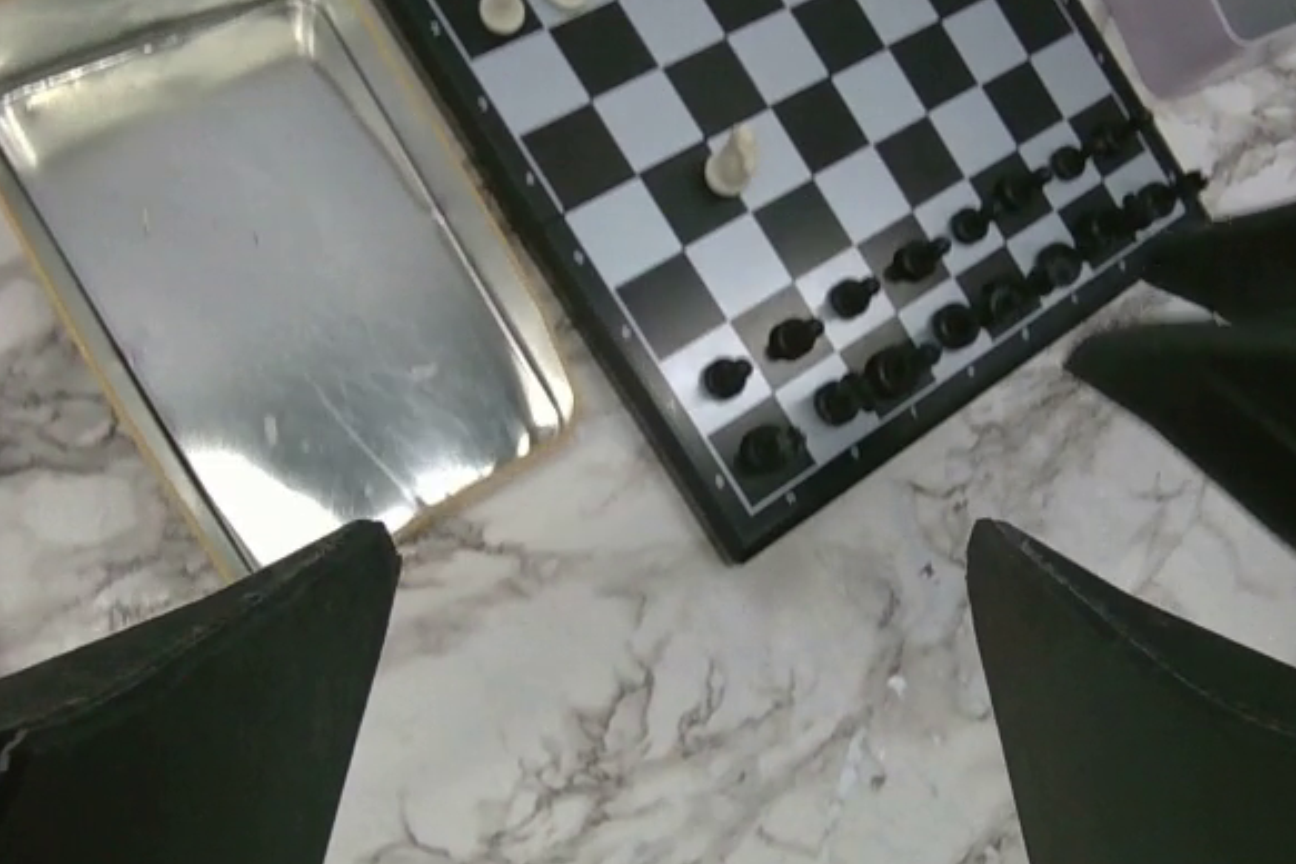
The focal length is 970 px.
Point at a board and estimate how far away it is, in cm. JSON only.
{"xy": [870, 25], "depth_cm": 40.2}
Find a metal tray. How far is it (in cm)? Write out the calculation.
Pixel: (183, 96)
Edges: (69, 329), (439, 121)
Size in the image = √((439 − 69)² + (329 − 121)²) = 424 px
Real size ≈ 14.1 cm
Depth = focal length × real size / size in the image = 970 × 14.1 / 424 = 32.3 cm
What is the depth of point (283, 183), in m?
0.334
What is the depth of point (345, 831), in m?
0.312
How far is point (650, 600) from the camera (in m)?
0.354
